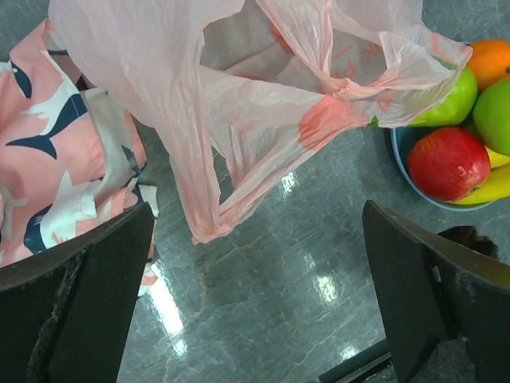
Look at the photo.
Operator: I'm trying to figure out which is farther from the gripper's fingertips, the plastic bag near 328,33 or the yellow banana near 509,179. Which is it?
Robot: The yellow banana
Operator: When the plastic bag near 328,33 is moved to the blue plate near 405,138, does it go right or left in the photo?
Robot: Right
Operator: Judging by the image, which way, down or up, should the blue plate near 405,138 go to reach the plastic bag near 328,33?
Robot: Up
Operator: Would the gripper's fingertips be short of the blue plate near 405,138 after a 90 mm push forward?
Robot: Yes
